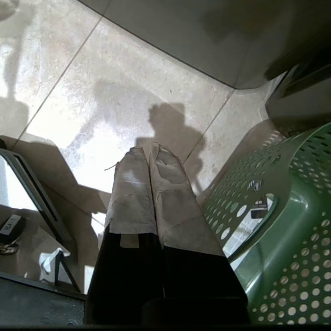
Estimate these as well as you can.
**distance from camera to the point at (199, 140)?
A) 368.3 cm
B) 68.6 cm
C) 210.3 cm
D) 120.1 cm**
B

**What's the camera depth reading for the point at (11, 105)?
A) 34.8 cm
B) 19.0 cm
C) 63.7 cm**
C

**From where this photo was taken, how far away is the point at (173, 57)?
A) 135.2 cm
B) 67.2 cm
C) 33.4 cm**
B

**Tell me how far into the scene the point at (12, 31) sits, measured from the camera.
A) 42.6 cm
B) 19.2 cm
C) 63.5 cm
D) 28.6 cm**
C

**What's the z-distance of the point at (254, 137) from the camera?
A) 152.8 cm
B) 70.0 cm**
B

